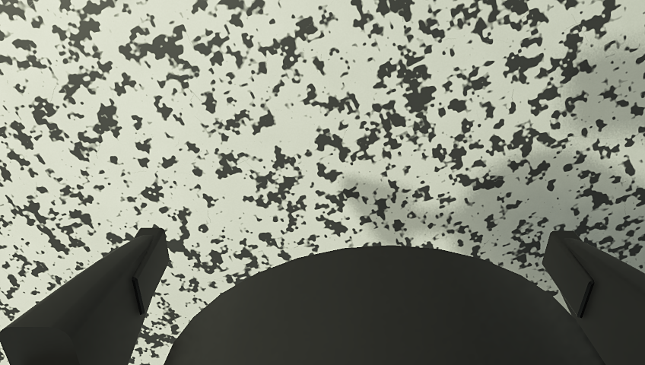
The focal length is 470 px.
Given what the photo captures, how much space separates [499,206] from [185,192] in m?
0.167

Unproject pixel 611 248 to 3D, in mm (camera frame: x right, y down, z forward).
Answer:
(159, 36, 256)

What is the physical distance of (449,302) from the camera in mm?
57

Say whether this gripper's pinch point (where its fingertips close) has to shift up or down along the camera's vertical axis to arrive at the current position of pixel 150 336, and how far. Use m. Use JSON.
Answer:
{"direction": "down", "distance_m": 0.079}

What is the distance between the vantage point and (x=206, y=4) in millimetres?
206

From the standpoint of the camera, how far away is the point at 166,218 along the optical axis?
25.6cm

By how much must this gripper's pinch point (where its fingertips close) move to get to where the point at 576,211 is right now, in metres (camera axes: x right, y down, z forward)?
(0.124, -0.003, 0.113)

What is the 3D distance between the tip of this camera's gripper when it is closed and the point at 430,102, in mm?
114

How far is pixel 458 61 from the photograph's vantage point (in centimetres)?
21.4

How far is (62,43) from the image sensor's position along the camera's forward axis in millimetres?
216

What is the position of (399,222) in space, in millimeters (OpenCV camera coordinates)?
(42, 22, 253)

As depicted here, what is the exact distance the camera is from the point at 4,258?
0.271m

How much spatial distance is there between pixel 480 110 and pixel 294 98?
0.089 metres

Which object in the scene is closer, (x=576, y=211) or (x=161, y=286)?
(x=576, y=211)

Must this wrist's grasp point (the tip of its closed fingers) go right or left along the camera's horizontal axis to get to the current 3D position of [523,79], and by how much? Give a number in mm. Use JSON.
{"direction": "right", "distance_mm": 84}

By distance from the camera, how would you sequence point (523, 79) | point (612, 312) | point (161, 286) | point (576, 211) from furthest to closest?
point (161, 286) → point (576, 211) → point (523, 79) → point (612, 312)

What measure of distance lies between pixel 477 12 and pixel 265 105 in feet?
0.344

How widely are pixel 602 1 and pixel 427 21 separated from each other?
0.245 ft

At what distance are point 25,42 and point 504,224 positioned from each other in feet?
0.834

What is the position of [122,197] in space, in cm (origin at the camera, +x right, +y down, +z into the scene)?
(-10.8, 0.8, 25.1)

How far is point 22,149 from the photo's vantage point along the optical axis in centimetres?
24.0

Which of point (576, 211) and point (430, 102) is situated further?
point (576, 211)

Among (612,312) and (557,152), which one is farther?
(557,152)

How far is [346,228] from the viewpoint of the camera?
0.255m

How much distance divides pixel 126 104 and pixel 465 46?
0.163 m

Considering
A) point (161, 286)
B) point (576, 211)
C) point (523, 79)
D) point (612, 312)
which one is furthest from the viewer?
point (161, 286)

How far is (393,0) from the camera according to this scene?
0.204m
